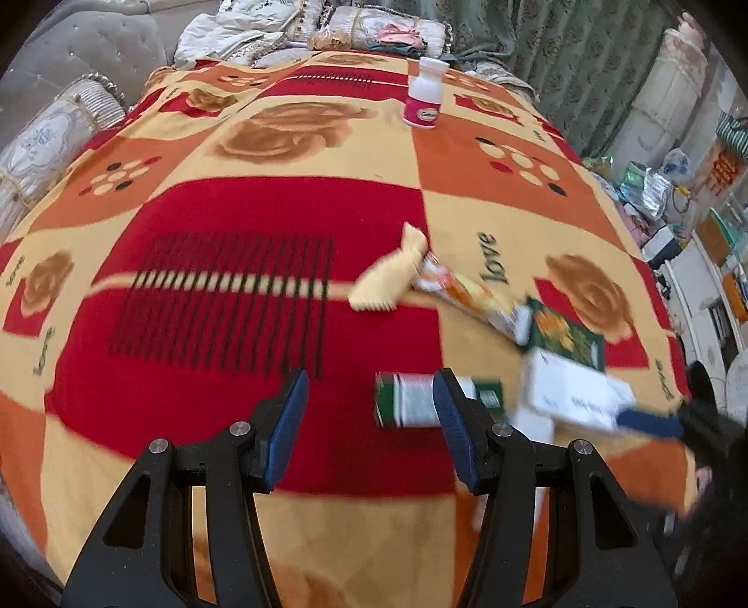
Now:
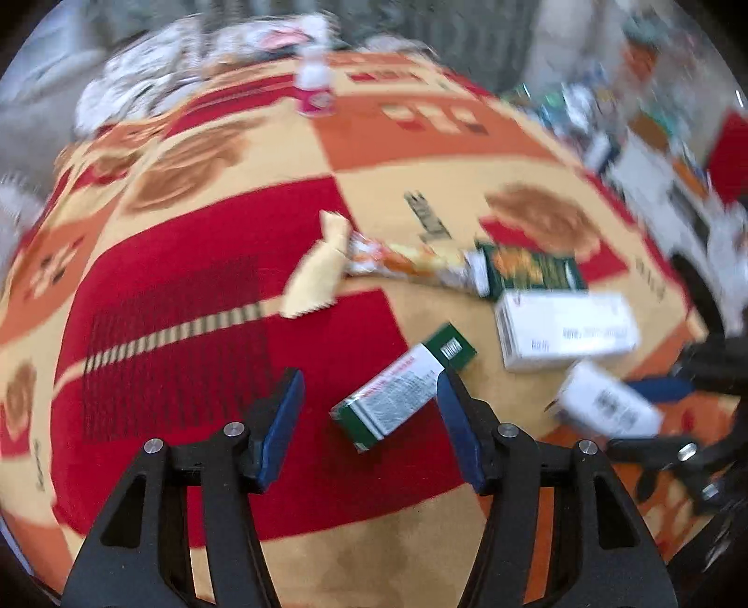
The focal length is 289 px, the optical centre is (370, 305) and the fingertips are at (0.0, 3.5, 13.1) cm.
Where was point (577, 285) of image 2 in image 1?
[598, 364]
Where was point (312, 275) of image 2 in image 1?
[383, 276]
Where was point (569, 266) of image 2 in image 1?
[596, 345]
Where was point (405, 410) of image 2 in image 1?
[426, 414]
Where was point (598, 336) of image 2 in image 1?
[601, 414]
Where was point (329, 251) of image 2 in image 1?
[405, 261]
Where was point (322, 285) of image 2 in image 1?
[390, 289]
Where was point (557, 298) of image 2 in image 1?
[578, 368]
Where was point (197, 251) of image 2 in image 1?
[279, 215]
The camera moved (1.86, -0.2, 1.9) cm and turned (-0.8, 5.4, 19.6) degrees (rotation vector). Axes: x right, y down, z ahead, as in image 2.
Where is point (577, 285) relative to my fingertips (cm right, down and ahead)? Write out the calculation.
Same point in image 1: (598, 364)
Lens distortion: too large to triangulate
Depth ≈ 17.5 cm
Right of the camera ≈ 15.5 cm
Down from the camera ≈ -1.5 cm
From the fingertips = (right, down, depth) - fingertips = (15.5, -1.5, 17.5) - (0.0, 3.5, 13.1) = (15.5, -5.0, 4.4) cm
If I closed now, would that point be between the fingertips? no
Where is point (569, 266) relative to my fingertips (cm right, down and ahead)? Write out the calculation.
Same point in image 1: (596, 345)
Lens distortion: too large to triangulate
Depth ≈ 18.5 cm
Right of the camera ≈ 15.5 cm
Down from the camera ≈ -3.1 cm
From the fingertips = (right, down, depth) - fingertips = (15.5, -3.1, 18.5) - (0.0, 3.5, 13.1) = (15.5, -6.6, 5.4) cm
If I closed now, would that point be between the fingertips? no
